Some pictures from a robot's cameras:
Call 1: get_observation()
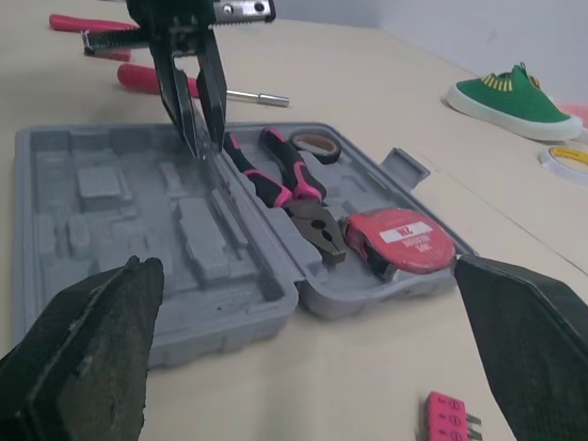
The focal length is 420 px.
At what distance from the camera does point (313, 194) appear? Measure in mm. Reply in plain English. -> Roughly 285mm.
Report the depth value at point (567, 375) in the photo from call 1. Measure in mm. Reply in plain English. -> I'd say 63mm.
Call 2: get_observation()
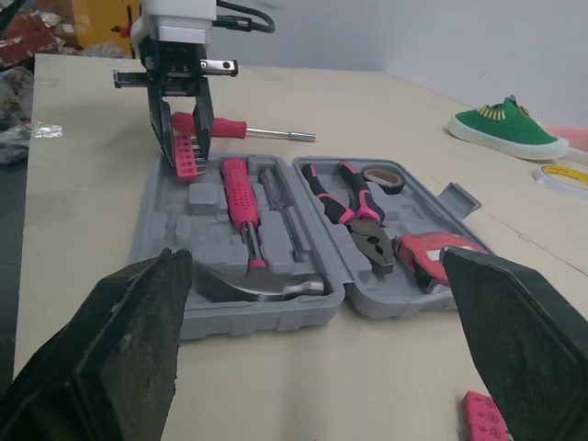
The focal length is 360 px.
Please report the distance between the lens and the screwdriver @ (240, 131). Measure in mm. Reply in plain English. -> Depth: 423mm.
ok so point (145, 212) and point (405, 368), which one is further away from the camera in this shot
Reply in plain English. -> Probably point (145, 212).
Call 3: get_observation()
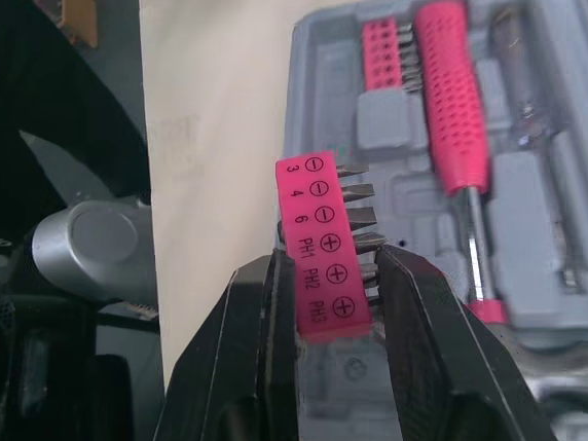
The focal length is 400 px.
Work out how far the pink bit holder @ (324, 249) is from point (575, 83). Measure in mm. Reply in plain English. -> approx 132mm
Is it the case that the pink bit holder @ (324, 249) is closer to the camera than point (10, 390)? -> yes
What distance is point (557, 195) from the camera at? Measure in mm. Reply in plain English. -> Somewhere near 142mm.
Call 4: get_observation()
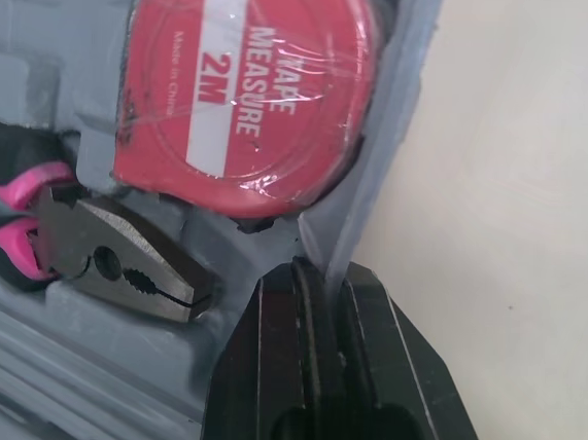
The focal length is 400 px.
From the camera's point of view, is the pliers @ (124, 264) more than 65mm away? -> yes
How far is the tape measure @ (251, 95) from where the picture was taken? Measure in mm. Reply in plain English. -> It's 78mm away.
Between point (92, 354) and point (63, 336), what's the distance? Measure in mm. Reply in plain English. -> It's about 10mm.
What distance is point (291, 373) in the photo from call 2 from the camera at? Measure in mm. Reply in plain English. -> Point (291, 373) in the photo from call 2 sits about 188mm away.
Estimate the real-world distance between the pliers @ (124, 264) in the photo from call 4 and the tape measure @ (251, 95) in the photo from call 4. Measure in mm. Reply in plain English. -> Roughly 50mm.
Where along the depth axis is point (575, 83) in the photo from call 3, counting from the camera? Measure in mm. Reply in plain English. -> It's roughly 154mm from the lens.
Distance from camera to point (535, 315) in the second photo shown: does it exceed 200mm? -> no
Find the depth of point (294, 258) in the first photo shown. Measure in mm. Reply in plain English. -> Depth: 232mm.
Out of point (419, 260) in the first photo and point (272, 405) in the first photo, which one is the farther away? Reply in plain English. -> Farther: point (419, 260) in the first photo
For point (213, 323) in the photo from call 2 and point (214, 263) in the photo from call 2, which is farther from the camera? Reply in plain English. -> That would be point (214, 263) in the photo from call 2.
